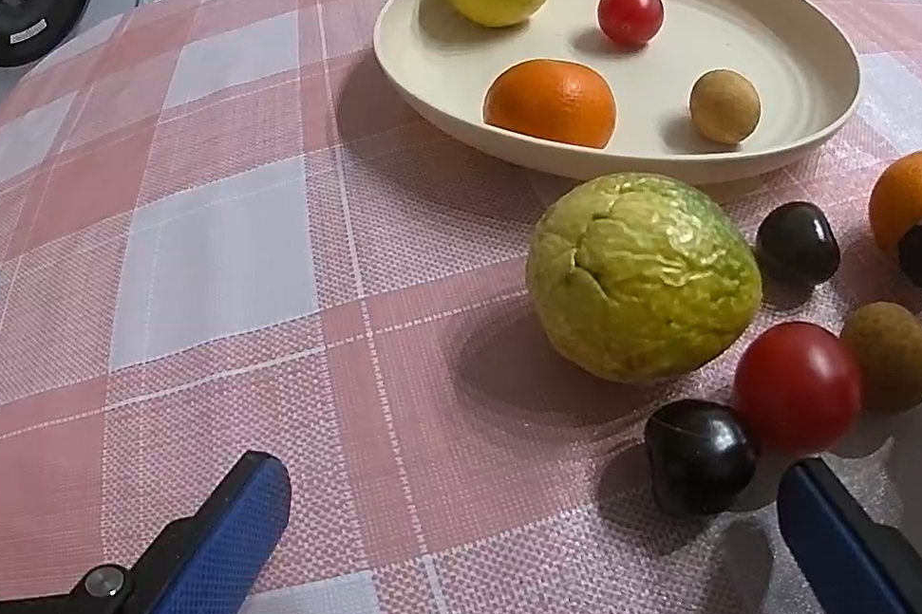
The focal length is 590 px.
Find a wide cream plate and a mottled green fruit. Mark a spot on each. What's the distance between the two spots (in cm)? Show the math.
Wide cream plate: pixel (729, 16), depth ≈ 26.1 cm
Mottled green fruit: pixel (640, 273), depth ≈ 11.2 cm
Difference in the image plane ≈ 15.6 cm
Depth difference = 26.1 - 11.2 = 14.9 cm
Distance = √(difference in the image plane² + depth difference²) = √(15.6² + 14.9²) = 21.6 cm
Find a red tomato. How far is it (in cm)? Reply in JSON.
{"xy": [798, 394], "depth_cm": 11.3}
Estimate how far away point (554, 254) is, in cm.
12.2
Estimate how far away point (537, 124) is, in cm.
16.4
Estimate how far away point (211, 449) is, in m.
0.132
